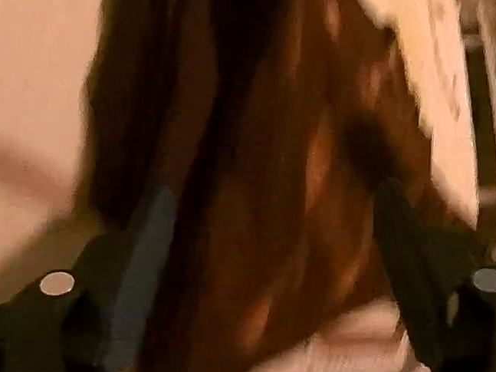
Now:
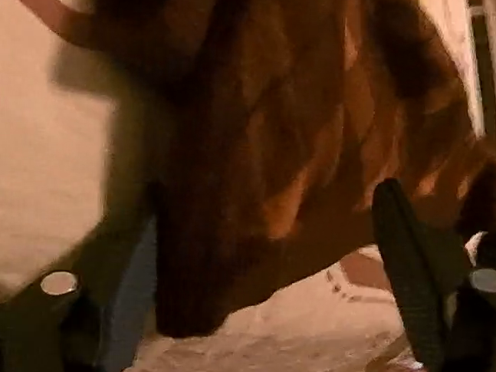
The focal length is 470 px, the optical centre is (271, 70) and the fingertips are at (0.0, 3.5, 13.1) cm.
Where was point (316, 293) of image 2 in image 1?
[295, 360]
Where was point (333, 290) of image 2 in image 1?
[312, 355]
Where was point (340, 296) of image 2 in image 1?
[320, 359]
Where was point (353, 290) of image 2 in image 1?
[333, 351]
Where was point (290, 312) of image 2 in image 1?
out of view
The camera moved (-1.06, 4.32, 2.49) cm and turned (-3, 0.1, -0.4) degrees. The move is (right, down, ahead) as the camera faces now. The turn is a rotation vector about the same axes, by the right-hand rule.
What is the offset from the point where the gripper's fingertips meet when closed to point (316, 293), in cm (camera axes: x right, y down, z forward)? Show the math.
In image 1: (295, 360)
Lens distortion: too large to triangulate
Depth ≈ 19.9 cm
Right of the camera ≈ 2.1 cm
Down from the camera ≈ 10.3 cm
Offset = (right, down, depth) − fingertips = (2.1, 10.3, 19.9) − (0.0, 3.5, 13.1) = (2.1, 6.8, 6.8) cm
Between the fingers? no
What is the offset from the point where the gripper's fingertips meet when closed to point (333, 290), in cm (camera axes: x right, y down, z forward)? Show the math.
In image 1: (312, 355)
Lens distortion: too large to triangulate
Depth ≈ 21.3 cm
Right of the camera ≈ 3.0 cm
Down from the camera ≈ 10.8 cm
Offset = (right, down, depth) − fingertips = (3.0, 10.8, 21.3) − (0.0, 3.5, 13.1) = (3.0, 7.3, 8.2) cm
Between the fingers? no
